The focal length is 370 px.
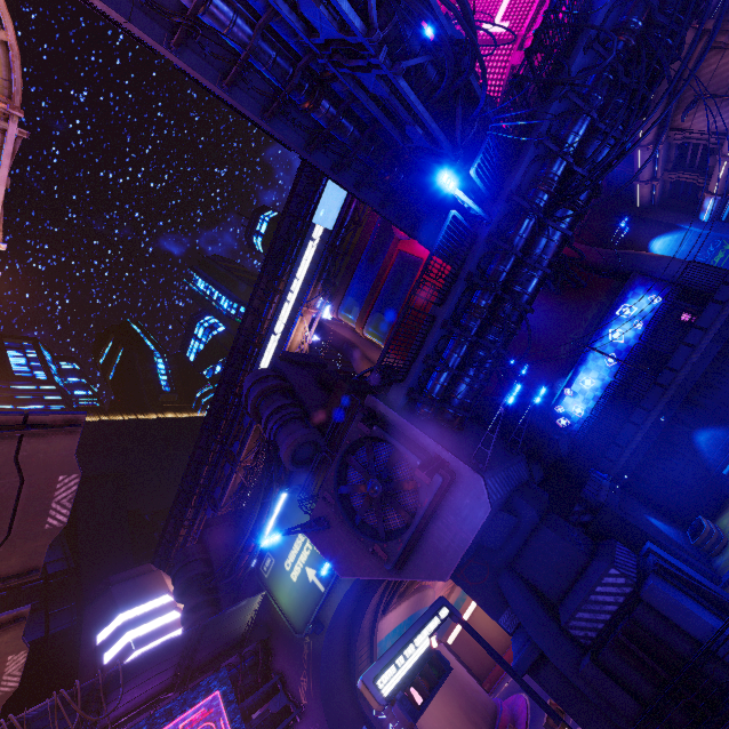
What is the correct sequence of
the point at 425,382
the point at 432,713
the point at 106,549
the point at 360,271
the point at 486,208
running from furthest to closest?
1. the point at 106,549
2. the point at 360,271
3. the point at 432,713
4. the point at 425,382
5. the point at 486,208

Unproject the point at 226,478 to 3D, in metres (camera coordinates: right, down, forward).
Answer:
(-21.39, 17.68, 56.85)

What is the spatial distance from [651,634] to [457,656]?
206 ft

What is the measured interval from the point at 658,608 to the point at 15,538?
16427 mm

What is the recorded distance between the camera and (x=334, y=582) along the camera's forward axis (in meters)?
21.2

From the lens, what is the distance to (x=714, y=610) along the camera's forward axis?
11223 millimetres

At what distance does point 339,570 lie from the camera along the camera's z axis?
15.4 meters

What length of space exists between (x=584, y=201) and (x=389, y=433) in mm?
11354

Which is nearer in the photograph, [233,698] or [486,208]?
[486,208]

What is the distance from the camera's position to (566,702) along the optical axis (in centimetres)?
1418

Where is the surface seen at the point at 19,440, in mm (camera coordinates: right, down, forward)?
(-6005, 1325, 6377)

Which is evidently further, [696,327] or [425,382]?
[696,327]

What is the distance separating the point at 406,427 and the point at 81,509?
80064 mm

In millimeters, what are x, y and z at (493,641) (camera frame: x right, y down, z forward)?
(19714, 42466, 56023)

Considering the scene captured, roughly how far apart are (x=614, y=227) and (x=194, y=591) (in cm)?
4620

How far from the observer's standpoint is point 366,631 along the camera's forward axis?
24905 millimetres

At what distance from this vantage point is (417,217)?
2012 cm

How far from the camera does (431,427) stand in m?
14.7

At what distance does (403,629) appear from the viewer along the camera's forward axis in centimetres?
3015

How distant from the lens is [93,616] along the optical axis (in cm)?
4435

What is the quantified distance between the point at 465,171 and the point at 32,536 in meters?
16.2

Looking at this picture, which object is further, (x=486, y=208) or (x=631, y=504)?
(x=631, y=504)

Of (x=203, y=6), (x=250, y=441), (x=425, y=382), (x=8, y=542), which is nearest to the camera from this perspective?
(x=8, y=542)
